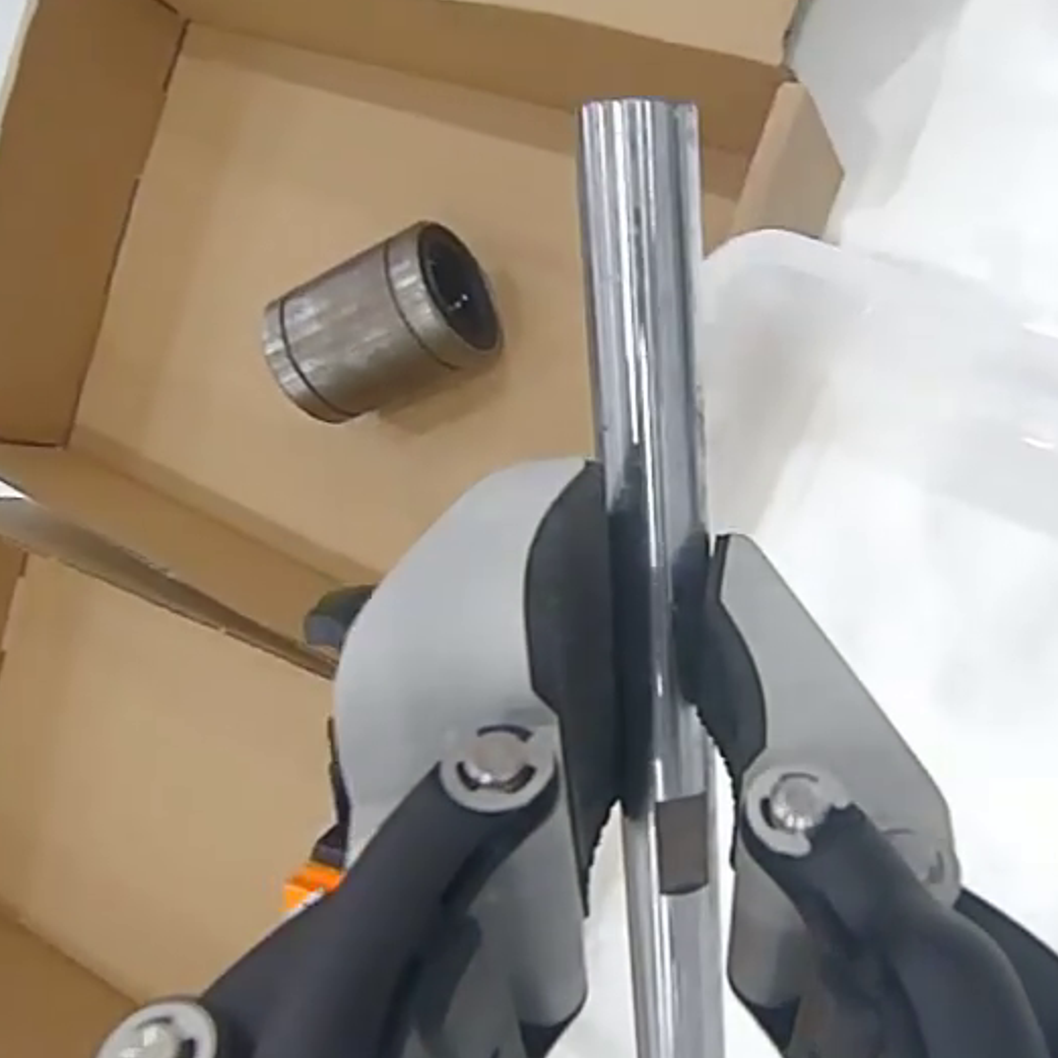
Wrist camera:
The width of the bearing is 5.2 centimetres.
From one end to the other, the bearing is roughly 8.5 centimetres.
Looking through the camera, the cardboard box is about 41.0 centimetres away.
Taking depth into account, the cardboard box at (68,230) and the steel rod at (640,291) are 39.9 centimetres apart.
Of the steel rod and the bearing, the one sitting further away is the bearing.
